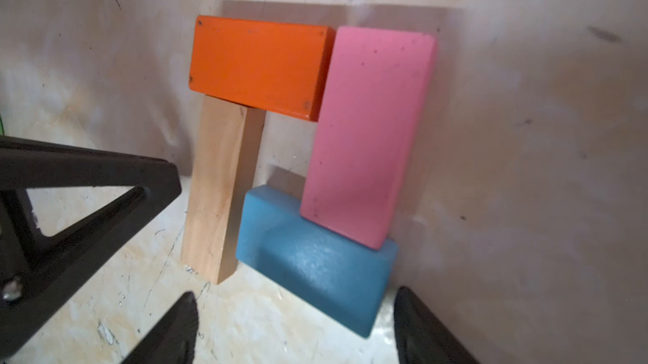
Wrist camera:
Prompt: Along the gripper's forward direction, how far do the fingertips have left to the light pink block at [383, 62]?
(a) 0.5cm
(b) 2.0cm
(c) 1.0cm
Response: (b)

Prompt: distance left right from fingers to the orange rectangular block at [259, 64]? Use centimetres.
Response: 1.2cm to the left

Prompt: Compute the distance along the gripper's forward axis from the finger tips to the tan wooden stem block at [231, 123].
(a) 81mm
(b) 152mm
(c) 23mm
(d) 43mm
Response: (d)

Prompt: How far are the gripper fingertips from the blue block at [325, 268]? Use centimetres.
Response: 1.8cm

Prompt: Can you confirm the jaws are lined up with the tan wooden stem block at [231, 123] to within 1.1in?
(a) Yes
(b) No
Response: (b)

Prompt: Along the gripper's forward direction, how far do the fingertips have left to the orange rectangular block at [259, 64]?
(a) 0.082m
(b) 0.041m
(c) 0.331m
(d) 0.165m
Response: (b)

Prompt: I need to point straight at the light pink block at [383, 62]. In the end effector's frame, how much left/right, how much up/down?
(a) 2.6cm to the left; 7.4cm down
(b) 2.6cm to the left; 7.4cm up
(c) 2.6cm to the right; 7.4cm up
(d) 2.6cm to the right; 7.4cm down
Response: (c)

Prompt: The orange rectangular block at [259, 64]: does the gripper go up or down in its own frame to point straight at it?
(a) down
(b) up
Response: (b)

